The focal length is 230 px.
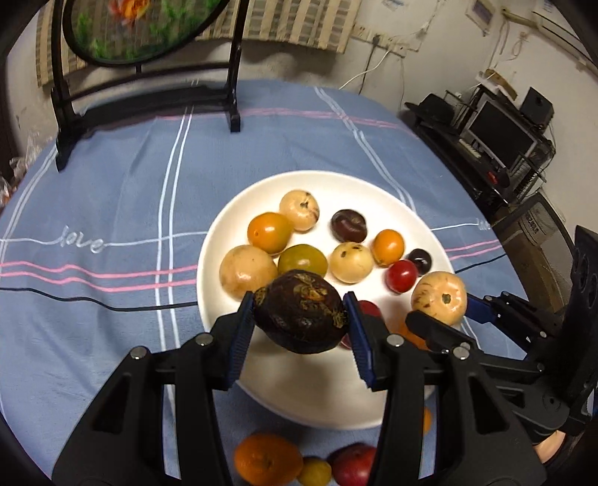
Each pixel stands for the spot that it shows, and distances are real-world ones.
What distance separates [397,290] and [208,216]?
0.204 metres

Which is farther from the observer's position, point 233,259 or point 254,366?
point 233,259

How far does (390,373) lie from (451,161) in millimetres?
1118

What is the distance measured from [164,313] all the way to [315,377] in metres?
0.133

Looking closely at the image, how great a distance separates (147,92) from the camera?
10.88 inches

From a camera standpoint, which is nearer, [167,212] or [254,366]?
[254,366]

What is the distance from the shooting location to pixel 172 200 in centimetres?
22.7

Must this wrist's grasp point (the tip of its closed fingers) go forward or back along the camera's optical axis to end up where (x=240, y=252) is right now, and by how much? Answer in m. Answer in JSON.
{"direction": "forward", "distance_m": 0.039}

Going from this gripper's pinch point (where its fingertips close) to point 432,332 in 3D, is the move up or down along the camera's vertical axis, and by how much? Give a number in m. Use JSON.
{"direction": "down", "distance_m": 0.025}

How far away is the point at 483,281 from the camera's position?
25.0 cm

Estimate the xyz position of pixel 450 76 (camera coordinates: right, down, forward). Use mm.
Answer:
(916, -975, 900)

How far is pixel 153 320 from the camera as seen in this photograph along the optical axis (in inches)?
6.11

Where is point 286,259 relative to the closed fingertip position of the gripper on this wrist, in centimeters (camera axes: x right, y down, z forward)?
(-0.9, -1.8, 4.8)

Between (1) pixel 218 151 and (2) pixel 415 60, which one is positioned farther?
(2) pixel 415 60

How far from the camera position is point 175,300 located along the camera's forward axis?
0.553 feet

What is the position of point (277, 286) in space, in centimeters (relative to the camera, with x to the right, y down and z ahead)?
(-1.0, 2.4, 11.0)

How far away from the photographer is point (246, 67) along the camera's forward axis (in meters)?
0.784

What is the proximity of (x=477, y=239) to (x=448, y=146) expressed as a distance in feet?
2.796

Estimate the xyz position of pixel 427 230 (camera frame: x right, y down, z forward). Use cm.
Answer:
(15.3, -0.8, 24.3)

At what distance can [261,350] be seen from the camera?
0.157 meters

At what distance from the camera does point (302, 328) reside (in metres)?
0.095

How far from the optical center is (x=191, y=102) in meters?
0.320

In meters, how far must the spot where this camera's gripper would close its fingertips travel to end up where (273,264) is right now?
0.053

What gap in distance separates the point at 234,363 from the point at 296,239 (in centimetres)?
16.4

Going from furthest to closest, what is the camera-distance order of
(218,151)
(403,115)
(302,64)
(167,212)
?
(403,115) > (302,64) > (218,151) > (167,212)

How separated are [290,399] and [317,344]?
0.072 m

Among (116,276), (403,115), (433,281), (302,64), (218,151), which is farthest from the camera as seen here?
(403,115)
